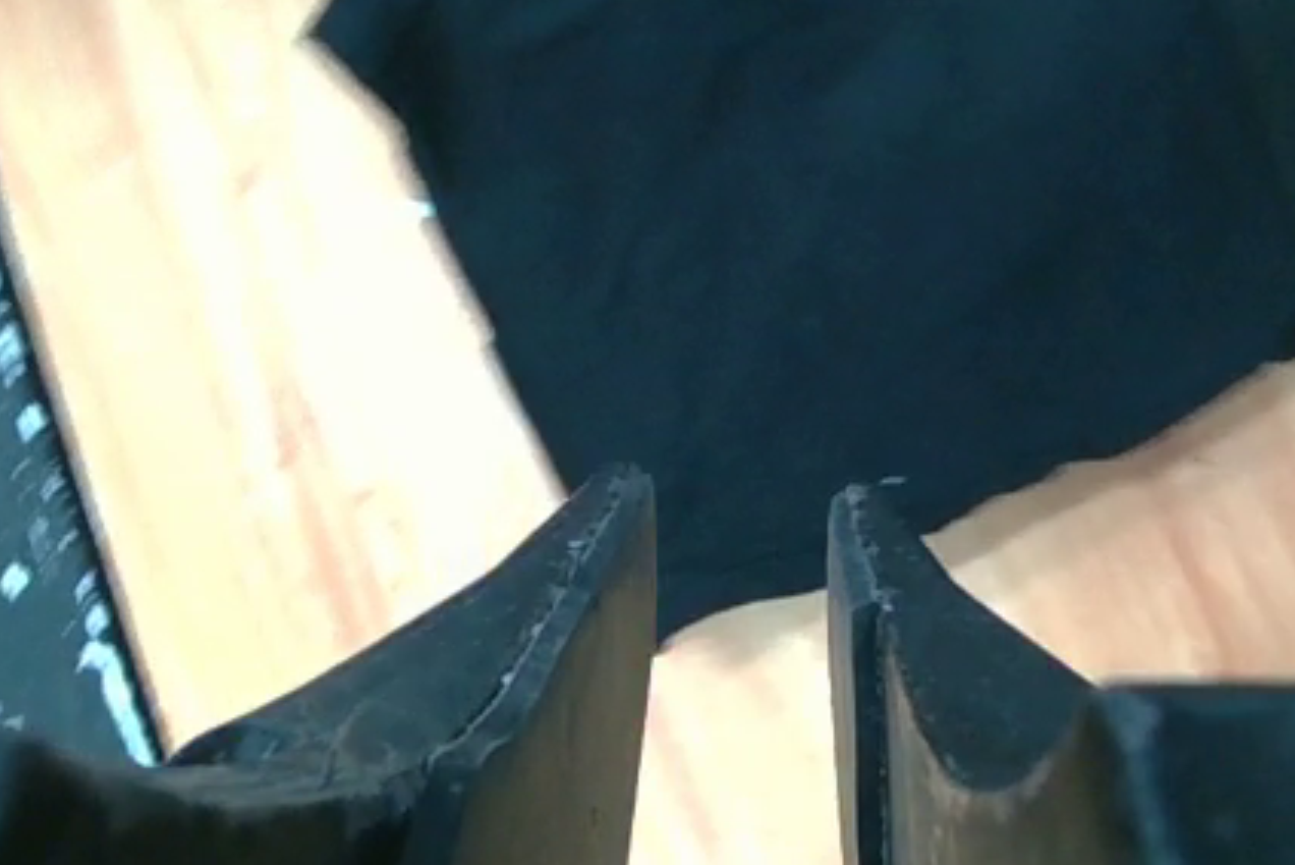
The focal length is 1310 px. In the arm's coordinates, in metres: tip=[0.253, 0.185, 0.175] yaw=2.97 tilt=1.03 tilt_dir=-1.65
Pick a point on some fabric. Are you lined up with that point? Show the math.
Fabric: at (905, 99)
Going straight down, the gripper lands at: (882, 522)
Gap right in the picture ≈ 0.008 m
Gap up in the picture ≈ 0.100 m
Picture right, in the arm's axes = (cos(yaw), sin(yaw)) = (cos(2.97), sin(2.97)) = (-0.985, 0.171)
Picture up, in the arm's axes = (-sin(yaw), cos(yaw)) = (-0.171, -0.985)
Move = gap right * picture right + gap up * picture up = 0.008 * (-0.985, 0.171) + 0.100 * (-0.171, -0.985) = (-0.025, -0.097) m
Goal = tip + move = (0.253, 0.185) + (-0.025, -0.097) = (0.228, 0.088) m
Distance to move = sqrt((-0.025)^2 + (-0.097)^2) = 0.100 m
Lined up (within 0.02 m)? 0.100 >= 0.02, so no
